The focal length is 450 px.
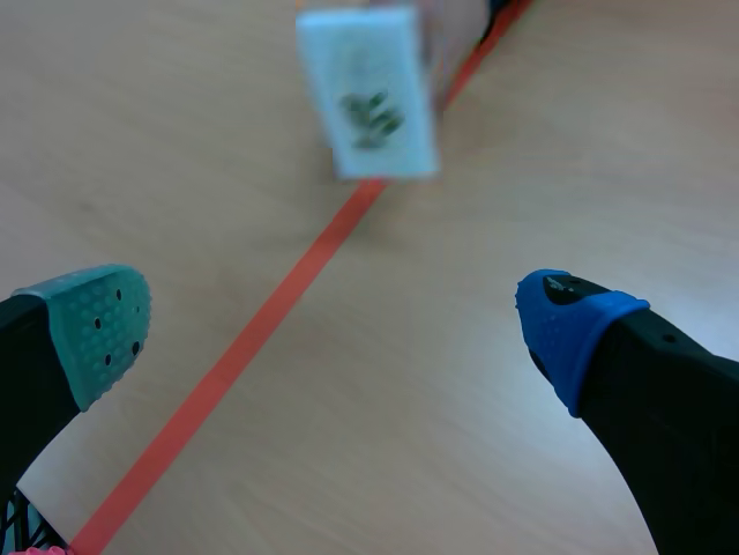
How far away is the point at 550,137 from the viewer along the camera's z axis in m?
0.370

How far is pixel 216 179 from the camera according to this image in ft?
1.292

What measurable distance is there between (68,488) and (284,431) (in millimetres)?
143

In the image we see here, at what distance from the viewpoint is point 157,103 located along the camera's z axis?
453 mm

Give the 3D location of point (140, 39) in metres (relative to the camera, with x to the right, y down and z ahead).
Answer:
(-0.270, -0.269, 0.509)

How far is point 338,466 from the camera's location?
273 mm

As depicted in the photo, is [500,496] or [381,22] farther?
[500,496]

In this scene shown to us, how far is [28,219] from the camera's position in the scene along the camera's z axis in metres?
0.401

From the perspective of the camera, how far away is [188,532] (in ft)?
0.871

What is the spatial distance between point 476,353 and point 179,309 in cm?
21.9

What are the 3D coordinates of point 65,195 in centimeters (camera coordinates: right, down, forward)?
(-28.5, -7.3, 40.8)

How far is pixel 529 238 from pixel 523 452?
14.8 cm

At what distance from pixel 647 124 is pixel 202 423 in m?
0.406

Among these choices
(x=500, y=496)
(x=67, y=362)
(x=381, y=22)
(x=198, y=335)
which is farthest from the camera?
(x=198, y=335)

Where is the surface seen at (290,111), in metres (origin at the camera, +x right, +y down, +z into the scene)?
(-0.081, -0.153, 0.422)

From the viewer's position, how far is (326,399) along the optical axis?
0.293 metres

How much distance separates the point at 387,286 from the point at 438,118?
0.167m

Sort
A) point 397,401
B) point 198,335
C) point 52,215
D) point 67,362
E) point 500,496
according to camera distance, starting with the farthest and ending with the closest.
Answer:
1. point 52,215
2. point 198,335
3. point 397,401
4. point 500,496
5. point 67,362

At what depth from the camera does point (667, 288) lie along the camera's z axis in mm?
299

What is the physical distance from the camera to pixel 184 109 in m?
0.443

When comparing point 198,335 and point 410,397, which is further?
point 198,335

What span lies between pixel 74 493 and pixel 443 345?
0.255 m

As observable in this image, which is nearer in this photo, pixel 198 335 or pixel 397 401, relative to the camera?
pixel 397 401
